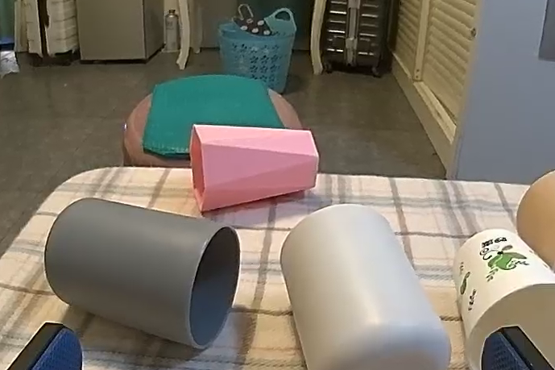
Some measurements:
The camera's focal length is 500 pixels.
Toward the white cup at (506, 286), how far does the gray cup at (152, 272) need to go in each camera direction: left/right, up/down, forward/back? right 17.8 centimeters, down 0.7 centimeters, back 1.3 centimeters
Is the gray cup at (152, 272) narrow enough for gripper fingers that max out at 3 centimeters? no
